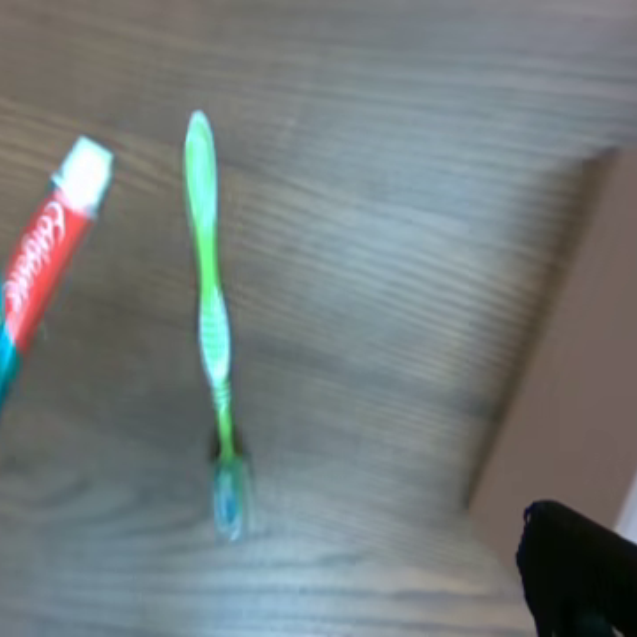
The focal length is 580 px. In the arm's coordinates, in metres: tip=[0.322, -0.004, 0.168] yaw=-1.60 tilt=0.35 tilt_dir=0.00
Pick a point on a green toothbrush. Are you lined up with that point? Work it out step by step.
Green toothbrush: pixel (232, 475)
Where the gripper would land: (244, 351)
Gap right in the image ≈ -0.004 m
Gap up in the image ≈ -0.055 m
Image right, in the arm's axes = (cos(yaw), sin(yaw)) = (cos(-1.60), sin(-1.60)) = (-0.029, -1.000)
Image up, in the arm's axes = (-sin(yaw), cos(yaw)) = (1.000, -0.029)
Move = gap right * image right + gap up * image up = -0.004 * (-0.029, -1.000) + (-0.055) * (1.000, -0.029) = (-0.055, 0.006) m
New position = tip + move = (0.322, -0.004) + (-0.055, 0.006) = (0.267, 0.002) m
Length of the move = sqrt((-0.055)^2 + 0.006^2) = 0.055 m
Lined up (within 0.02 m)? 0.055 >= 0.02, so no
